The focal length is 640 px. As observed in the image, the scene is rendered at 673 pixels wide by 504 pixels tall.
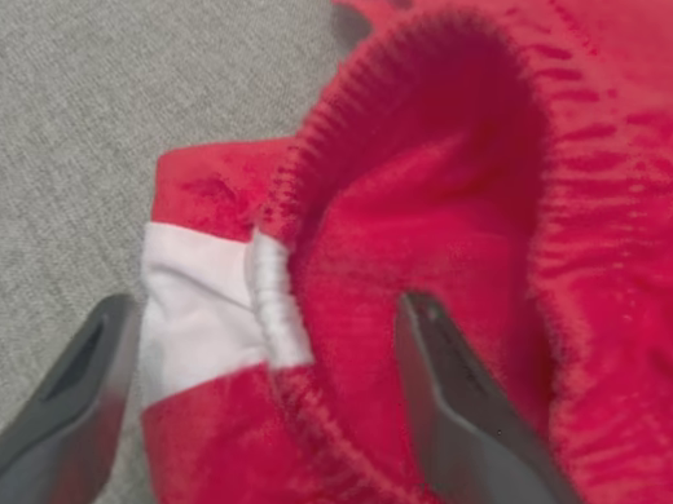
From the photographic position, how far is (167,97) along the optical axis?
148 millimetres

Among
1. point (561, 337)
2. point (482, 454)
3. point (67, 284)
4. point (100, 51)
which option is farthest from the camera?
point (100, 51)

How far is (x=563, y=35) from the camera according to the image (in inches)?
4.31

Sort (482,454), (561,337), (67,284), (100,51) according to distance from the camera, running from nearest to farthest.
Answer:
(482,454) → (561,337) → (67,284) → (100,51)

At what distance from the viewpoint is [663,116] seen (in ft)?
0.349

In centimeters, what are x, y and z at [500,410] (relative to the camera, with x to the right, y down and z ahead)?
(2.0, 1.9, 8.1)

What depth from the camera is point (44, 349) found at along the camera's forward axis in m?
0.120

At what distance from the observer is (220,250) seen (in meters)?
0.113

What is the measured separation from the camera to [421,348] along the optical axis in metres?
0.091

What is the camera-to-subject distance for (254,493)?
0.099 meters

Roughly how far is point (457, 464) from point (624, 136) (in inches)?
2.21

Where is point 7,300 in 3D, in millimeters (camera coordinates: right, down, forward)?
(-68, 10, 126)

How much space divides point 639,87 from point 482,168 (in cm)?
2.7

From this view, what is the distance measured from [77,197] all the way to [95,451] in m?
0.074

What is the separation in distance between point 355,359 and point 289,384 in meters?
0.014

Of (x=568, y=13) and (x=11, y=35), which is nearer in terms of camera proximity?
(x=568, y=13)

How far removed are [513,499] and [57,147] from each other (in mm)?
123

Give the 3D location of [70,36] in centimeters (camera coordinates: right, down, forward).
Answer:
(-7.1, -5.8, 16.4)

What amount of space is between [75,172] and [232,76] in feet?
0.141

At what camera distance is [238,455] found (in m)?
0.101

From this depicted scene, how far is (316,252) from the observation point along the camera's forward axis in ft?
0.377

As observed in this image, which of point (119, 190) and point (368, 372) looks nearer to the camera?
point (368, 372)
